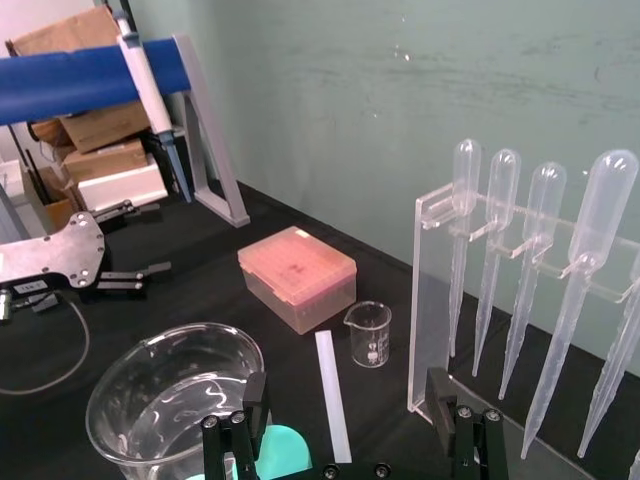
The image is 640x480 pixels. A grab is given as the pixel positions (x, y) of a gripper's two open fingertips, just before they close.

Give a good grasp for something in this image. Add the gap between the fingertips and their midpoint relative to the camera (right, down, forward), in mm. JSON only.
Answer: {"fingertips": [[335, 339], [402, 337]], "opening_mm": 62, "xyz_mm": [42, 86, 368]}

